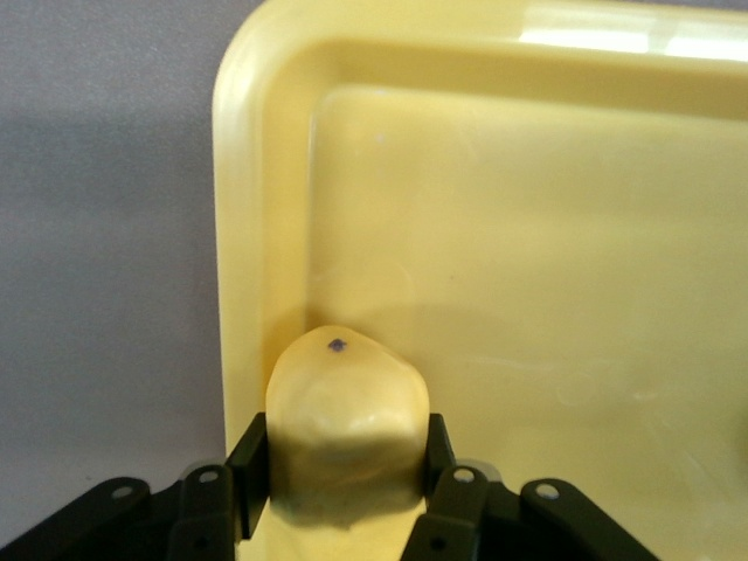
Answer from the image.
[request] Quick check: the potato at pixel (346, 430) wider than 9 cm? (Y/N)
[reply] N
